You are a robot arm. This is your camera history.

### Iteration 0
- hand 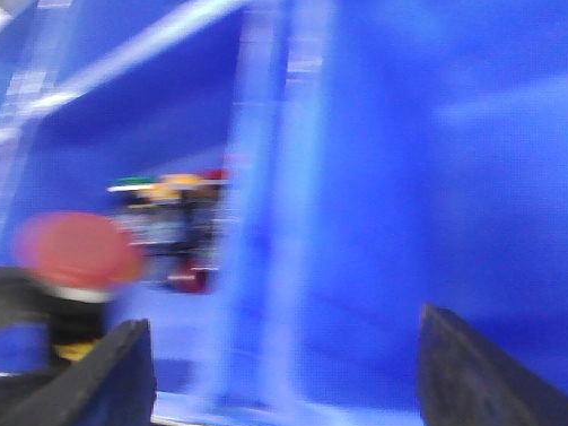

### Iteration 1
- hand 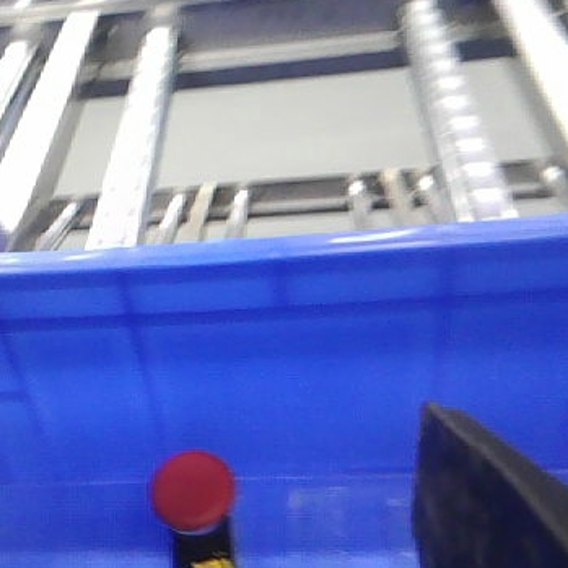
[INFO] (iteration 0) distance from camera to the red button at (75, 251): 195 millimeters
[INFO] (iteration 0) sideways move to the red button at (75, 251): 72 millimeters to the left
